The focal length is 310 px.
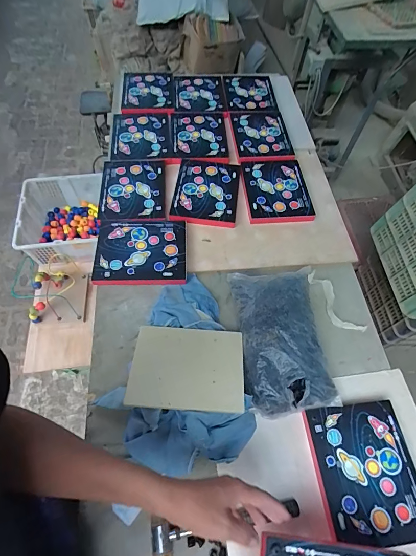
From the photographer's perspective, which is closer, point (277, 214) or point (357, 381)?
point (357, 381)

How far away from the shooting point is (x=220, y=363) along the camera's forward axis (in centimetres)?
57.6

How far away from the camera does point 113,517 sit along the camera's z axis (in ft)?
1.637

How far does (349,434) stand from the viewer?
1.814ft

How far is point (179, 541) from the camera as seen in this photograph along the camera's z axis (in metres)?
0.485

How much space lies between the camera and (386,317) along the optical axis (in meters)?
1.325

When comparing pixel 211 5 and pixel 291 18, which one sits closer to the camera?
pixel 211 5

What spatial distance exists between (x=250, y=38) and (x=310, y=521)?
2718 mm

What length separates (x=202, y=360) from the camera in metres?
0.584

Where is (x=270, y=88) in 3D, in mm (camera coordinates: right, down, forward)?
(207, -626, 1025)

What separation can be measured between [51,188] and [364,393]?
1.341 m

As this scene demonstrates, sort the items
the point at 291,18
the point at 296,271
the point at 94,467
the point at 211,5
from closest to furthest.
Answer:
the point at 94,467 → the point at 296,271 → the point at 211,5 → the point at 291,18

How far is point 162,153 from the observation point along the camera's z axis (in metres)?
0.880

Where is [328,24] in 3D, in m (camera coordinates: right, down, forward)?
(0.481, -1.007, 1.230)

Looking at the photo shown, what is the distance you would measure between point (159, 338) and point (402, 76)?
233.6cm

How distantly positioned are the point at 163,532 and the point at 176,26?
210.1cm

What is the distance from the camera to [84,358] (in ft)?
3.541

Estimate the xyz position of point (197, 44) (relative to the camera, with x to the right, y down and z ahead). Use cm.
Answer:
(-5.5, -122.1, 162.2)

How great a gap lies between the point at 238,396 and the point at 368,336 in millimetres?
326

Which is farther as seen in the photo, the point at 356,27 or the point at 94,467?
the point at 356,27

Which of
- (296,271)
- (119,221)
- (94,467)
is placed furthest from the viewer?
(119,221)

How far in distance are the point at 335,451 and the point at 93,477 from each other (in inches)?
15.98

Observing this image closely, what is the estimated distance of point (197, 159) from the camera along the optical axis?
0.867 meters
